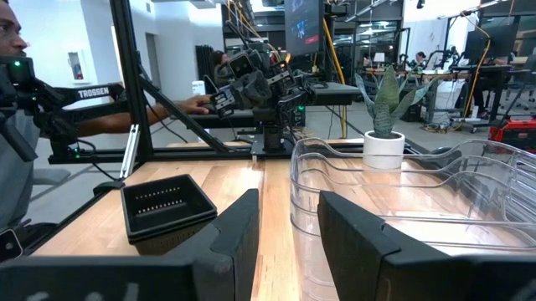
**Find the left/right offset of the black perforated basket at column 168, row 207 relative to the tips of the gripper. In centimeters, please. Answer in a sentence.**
With respect to the gripper tips, the lateral displacement of the black perforated basket at column 168, row 207 is 17.7 cm left.

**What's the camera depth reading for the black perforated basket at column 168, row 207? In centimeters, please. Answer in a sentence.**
Looking through the camera, the black perforated basket at column 168, row 207 is about 45.9 cm away.

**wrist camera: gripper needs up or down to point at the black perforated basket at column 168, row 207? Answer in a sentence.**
In the wrist camera image, pointing straight at the black perforated basket at column 168, row 207 requires the gripper to move down.

